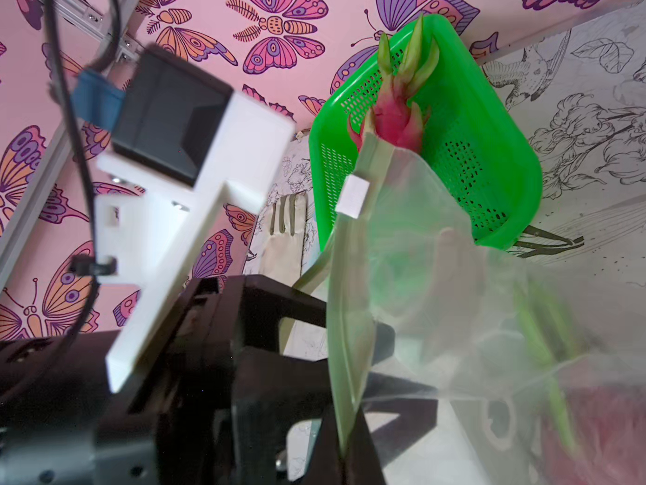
[INFO] less depth (pixel column 154, row 303 vs pixel column 61, row 120): pixel column 154, row 303
[INFO] farther object (pixel column 173, row 121 | pixel column 349, row 118): pixel column 349, row 118
[INFO] Euclidean pixel column 349, row 118–pixel column 154, row 303 (m): 0.51
[INFO] pixel column 169, row 409 range from camera (m): 0.08
[INFO] pixel column 148, row 403 z distance from camera (m): 0.08
